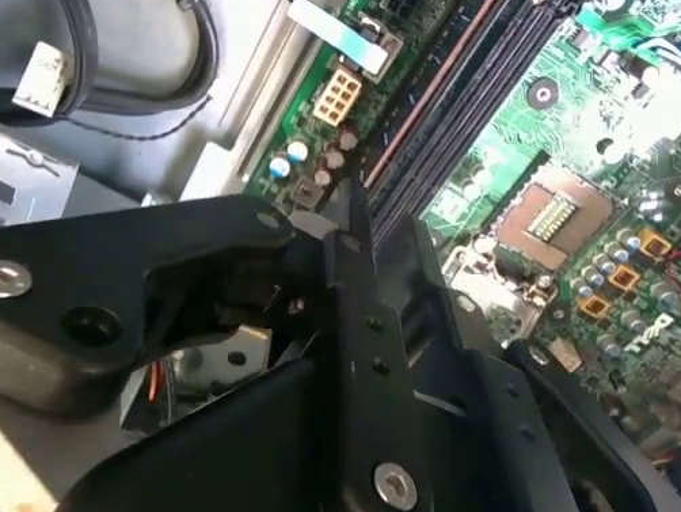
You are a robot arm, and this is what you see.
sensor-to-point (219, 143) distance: 0.23 m
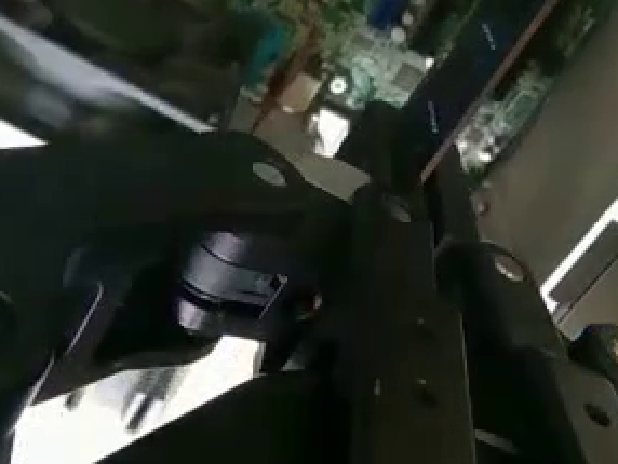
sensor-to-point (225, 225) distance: 0.10 m
